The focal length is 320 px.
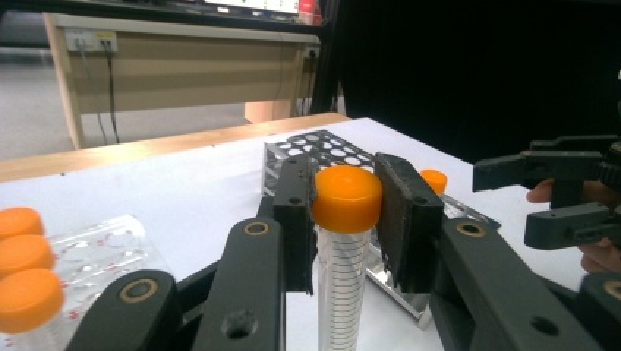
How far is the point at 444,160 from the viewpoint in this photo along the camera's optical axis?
0.599 m

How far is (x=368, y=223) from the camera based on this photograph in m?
0.098

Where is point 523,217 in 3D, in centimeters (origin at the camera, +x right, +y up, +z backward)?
(31.1, -6.1, -46.0)

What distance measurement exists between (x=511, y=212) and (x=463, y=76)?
2.698ft

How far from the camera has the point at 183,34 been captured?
56.12 inches

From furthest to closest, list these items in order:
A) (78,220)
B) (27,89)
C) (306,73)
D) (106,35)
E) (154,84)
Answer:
(27,89) > (306,73) > (154,84) > (106,35) > (78,220)

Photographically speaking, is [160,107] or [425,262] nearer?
[425,262]

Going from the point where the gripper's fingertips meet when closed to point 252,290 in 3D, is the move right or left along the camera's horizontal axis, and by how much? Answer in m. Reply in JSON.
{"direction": "left", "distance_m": 0.020}

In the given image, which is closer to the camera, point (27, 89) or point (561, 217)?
point (561, 217)

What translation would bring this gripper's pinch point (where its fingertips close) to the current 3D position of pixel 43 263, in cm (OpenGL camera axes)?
(-12.1, -3.5, -1.9)

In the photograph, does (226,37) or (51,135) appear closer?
(226,37)

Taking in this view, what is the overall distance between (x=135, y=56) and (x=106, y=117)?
317 mm

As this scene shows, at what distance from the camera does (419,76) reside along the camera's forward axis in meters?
1.275

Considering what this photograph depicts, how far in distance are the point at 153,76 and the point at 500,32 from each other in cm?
140.5

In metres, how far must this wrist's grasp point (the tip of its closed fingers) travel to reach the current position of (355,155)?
0.274

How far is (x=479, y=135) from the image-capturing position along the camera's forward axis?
113.4 cm

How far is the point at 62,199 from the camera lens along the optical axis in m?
0.344

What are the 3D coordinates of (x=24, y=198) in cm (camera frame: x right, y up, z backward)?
(-30.5, -2.4, -33.6)

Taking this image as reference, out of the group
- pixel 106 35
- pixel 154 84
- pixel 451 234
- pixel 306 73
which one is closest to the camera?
pixel 451 234

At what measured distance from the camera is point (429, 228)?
78 mm

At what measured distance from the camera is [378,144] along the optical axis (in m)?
0.626

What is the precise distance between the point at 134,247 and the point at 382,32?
4.627 ft

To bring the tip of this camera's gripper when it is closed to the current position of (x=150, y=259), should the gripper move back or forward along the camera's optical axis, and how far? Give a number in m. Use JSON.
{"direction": "forward", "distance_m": 0.093}

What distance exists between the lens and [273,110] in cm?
197.5

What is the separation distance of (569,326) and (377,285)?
10.70 inches

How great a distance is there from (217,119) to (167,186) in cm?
205.4

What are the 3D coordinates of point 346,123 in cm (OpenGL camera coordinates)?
(8.0, 11.5, -70.4)
